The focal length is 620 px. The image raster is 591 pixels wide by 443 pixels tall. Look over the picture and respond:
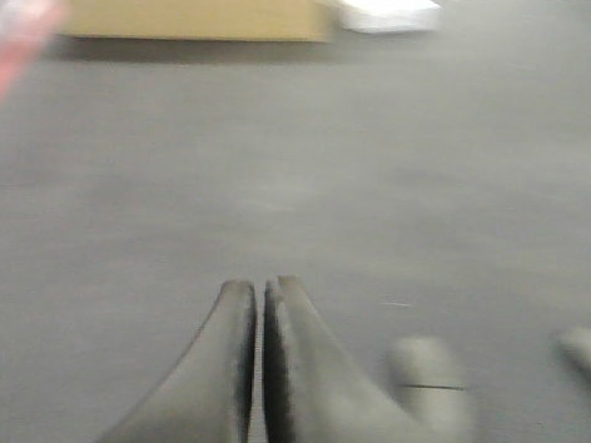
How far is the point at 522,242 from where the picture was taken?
23.13 inches

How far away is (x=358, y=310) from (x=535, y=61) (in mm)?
713

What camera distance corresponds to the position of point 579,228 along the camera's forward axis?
613 mm

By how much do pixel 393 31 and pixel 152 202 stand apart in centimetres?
70.3

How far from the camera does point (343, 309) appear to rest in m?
0.500

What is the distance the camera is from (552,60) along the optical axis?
1.037 meters

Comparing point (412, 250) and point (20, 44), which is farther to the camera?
point (20, 44)

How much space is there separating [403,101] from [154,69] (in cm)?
38.3

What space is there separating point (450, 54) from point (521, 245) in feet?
1.817

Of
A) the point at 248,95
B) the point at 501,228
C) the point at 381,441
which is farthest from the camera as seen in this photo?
the point at 248,95

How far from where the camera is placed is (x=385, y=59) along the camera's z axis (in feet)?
3.321

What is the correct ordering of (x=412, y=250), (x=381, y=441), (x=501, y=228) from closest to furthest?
(x=381, y=441) < (x=412, y=250) < (x=501, y=228)

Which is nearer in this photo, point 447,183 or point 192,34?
point 447,183

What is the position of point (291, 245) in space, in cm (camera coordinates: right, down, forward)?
(-0.4, 2.2, 56.6)

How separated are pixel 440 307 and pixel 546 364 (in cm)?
8.4

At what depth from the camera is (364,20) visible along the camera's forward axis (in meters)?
1.123

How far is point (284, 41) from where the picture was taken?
1.074 metres

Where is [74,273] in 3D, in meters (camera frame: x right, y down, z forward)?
(-0.186, 0.044, 0.521)

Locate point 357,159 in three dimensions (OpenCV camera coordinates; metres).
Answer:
(0.071, -0.071, 0.712)

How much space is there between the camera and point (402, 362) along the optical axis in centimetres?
44.6

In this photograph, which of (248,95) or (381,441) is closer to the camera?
(381,441)

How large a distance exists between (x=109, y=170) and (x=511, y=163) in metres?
0.452

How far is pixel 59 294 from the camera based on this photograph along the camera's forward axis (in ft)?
1.638
